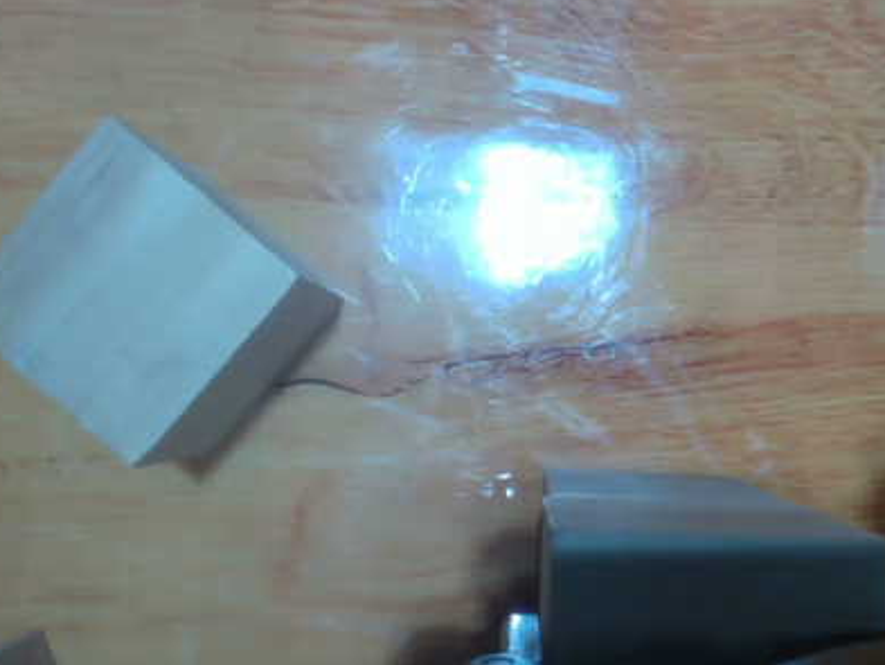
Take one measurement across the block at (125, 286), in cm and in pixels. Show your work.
Physical size: about 7.5 cm
Edge pixels: (34, 208), (258, 400)
Size in the image = sqrt((258 - 34)^2 + (400 - 208)^2) = 295 px
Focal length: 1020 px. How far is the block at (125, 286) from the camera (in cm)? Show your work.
Distance from the camera = focal length * physical size / size in the image = 1020 * 7.5 / 295 = 25.9 cm
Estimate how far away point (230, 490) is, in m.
0.299
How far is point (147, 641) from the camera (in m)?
0.300
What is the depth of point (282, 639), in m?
0.301
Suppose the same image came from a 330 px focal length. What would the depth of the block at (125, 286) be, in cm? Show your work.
Distance from the camera = focal length * physical size / size in the image = 330 * 7.5 / 295 = 8.4 cm
